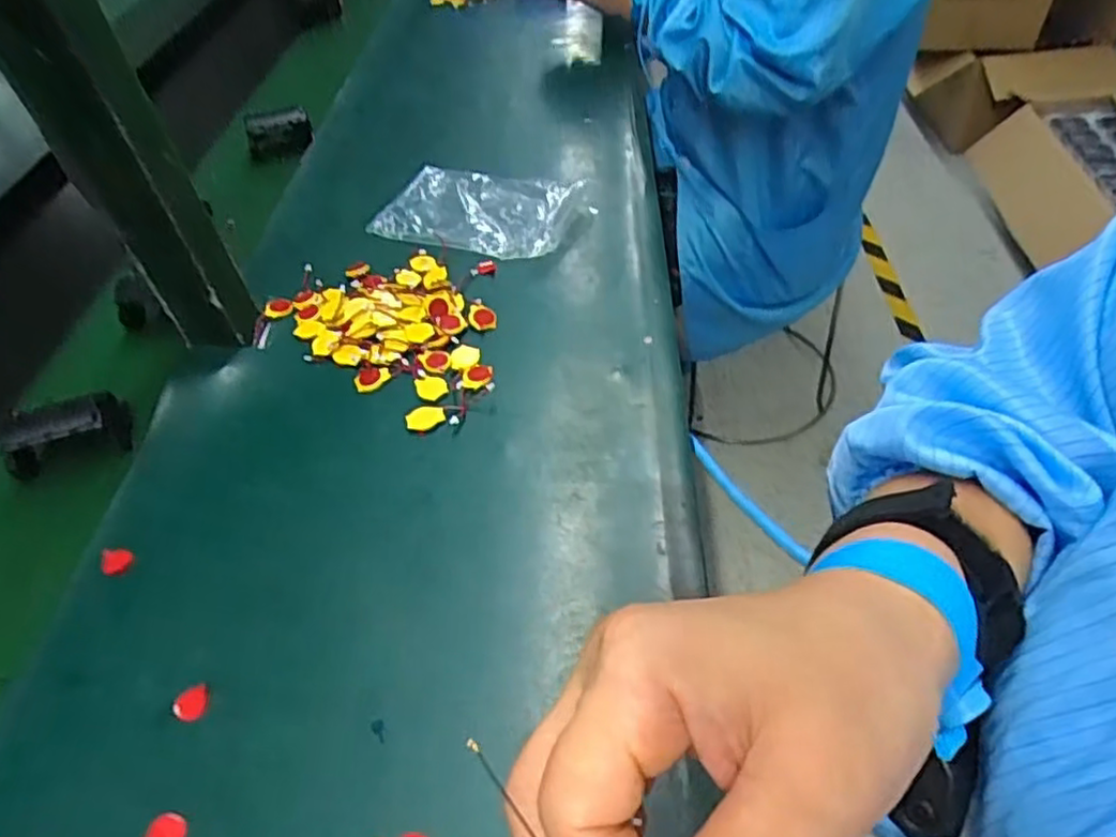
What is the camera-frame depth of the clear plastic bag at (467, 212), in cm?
65.1
